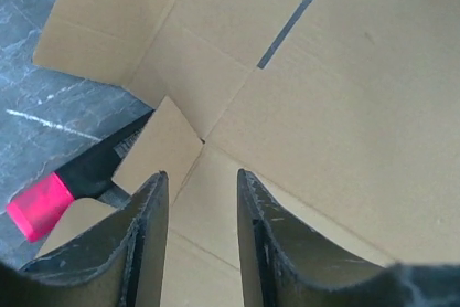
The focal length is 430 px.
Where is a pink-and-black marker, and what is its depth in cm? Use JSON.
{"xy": [38, 209], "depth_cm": 23.5}
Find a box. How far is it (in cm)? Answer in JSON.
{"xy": [353, 52], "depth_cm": 24.8}
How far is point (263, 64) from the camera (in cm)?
25.8
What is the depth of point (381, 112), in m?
0.26
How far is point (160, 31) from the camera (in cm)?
25.6
